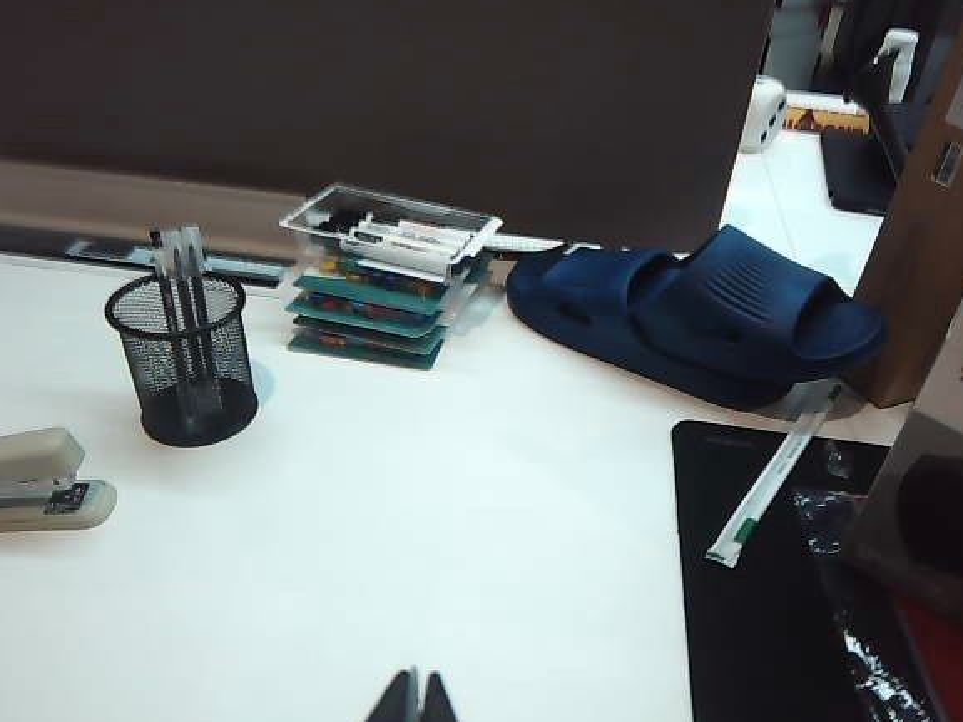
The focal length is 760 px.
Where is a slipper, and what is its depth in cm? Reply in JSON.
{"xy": [698, 318], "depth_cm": 59.7}
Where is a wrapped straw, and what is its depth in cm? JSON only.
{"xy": [764, 490], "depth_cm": 53.0}
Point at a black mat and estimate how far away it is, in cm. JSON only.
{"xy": [781, 615], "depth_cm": 45.1}
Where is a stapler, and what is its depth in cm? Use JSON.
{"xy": [20, 480], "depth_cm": 46.5}
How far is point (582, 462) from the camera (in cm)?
56.0
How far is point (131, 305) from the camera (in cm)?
53.4
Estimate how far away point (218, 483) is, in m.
0.53
